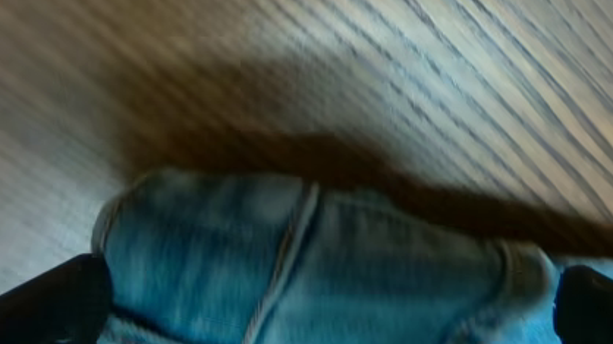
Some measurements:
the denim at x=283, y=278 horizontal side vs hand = left
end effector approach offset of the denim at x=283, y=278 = 2 centimeters
